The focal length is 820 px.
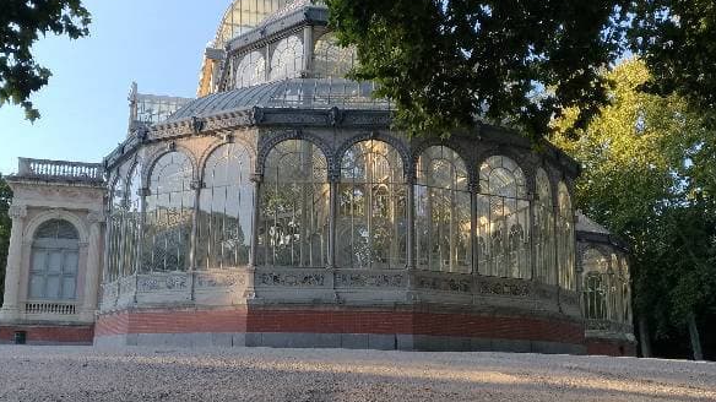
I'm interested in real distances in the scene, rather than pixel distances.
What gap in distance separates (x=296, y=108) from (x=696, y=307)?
93.8 ft

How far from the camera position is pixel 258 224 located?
69.0 ft

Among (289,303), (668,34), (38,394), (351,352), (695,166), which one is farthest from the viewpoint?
(695,166)

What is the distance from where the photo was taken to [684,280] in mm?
38426

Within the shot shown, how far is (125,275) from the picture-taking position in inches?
930

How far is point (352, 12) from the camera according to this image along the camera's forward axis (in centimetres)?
978

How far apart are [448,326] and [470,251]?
2199 mm

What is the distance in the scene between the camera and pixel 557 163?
2526 cm

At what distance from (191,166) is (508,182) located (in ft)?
28.9

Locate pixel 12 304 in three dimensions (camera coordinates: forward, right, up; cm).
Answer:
(3463, -1468, -440)

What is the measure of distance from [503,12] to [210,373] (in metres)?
6.15

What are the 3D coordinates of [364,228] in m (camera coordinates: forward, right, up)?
(21.18, 0.17, -0.71)

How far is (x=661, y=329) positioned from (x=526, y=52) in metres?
35.9

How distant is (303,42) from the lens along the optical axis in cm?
2653

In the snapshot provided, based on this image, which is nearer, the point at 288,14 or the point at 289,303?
the point at 289,303

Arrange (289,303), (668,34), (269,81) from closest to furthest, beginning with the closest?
(668,34), (289,303), (269,81)

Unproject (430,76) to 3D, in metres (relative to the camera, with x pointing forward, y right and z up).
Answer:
(10.77, 0.95, 1.62)

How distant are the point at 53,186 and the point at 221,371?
2725 centimetres

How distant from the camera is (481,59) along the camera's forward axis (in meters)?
10.7

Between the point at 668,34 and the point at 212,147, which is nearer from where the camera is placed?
the point at 668,34

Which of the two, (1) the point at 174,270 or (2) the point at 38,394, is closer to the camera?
(2) the point at 38,394

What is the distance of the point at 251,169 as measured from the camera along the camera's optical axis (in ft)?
70.4

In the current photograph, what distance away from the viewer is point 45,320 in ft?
115
